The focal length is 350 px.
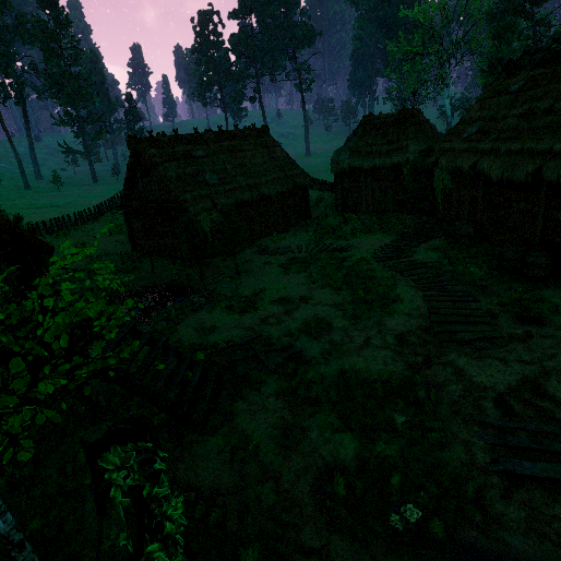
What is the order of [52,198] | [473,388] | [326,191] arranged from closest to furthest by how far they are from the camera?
[473,388] < [326,191] < [52,198]

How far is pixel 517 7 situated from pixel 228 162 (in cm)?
4353

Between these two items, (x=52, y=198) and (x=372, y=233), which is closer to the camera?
(x=372, y=233)

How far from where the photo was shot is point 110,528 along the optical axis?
66.5 inches

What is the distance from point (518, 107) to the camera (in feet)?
52.0

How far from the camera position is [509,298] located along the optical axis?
11.3 metres

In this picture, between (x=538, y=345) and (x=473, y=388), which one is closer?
(x=473, y=388)

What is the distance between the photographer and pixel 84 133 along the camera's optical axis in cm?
6595

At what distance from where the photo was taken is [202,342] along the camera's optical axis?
10.1 metres

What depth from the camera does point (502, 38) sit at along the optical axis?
4236cm

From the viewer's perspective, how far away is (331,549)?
4954mm

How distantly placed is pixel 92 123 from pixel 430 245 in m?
69.0

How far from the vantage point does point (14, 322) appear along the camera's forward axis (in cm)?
336

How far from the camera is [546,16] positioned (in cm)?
4069

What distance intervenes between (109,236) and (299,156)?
5859 cm

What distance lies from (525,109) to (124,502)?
1895 centimetres

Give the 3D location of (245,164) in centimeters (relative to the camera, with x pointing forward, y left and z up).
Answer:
(2510, 263, 850)

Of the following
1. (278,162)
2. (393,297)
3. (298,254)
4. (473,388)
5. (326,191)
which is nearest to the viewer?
(473,388)

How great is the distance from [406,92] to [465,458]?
77.2 m

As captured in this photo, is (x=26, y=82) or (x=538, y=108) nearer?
(x=538, y=108)

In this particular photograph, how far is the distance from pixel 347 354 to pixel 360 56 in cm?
8696

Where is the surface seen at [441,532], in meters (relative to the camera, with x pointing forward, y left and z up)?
(4.76, -2.05, -3.22)

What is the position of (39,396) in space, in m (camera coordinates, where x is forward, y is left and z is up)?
(4.04, 2.90, -1.40)
